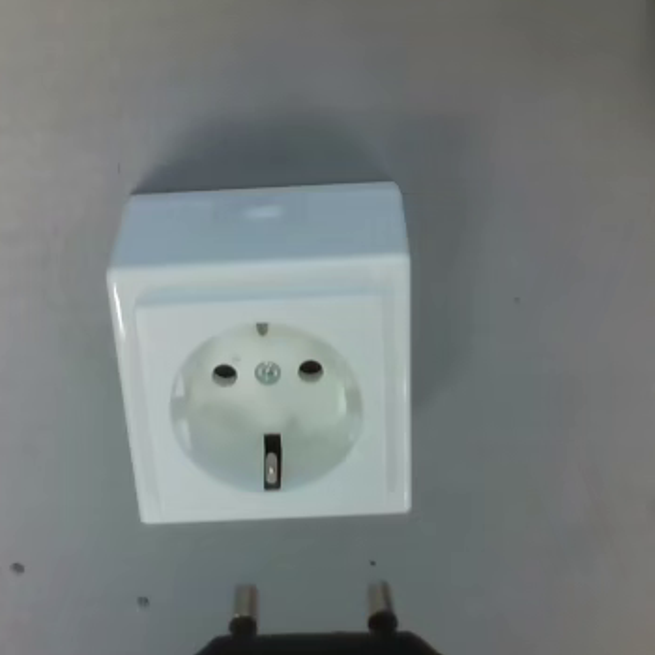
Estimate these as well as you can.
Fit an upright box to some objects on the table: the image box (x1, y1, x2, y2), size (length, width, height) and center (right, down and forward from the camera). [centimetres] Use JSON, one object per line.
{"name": "white power socket", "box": [109, 183, 410, 524], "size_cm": [6.0, 5.9, 5.1], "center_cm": [-1.3, 0.4, 25.5]}

